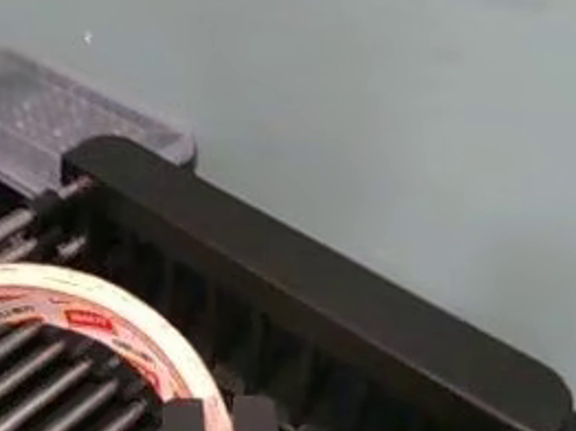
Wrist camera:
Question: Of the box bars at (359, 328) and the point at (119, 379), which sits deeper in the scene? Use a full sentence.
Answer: Given the box bars at (359, 328) and the point at (119, 379), the farther one from the lens is the point at (119, 379).

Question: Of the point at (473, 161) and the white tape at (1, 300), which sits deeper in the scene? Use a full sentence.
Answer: Given the point at (473, 161) and the white tape at (1, 300), the farther one from the lens is the point at (473, 161).

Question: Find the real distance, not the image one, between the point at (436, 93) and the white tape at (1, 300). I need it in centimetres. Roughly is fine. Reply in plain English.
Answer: Straight-line distance, the point at (436, 93) to the white tape at (1, 300): 23 cm.

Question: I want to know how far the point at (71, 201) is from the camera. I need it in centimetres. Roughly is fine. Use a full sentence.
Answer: The z-distance from the camera to the point at (71, 201) is 36 cm.

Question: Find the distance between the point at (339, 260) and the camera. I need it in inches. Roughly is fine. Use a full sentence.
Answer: The point at (339, 260) lies at roughly 13 in from the camera.

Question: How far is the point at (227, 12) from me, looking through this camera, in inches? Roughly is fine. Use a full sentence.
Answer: The point at (227, 12) lies at roughly 16 in from the camera.

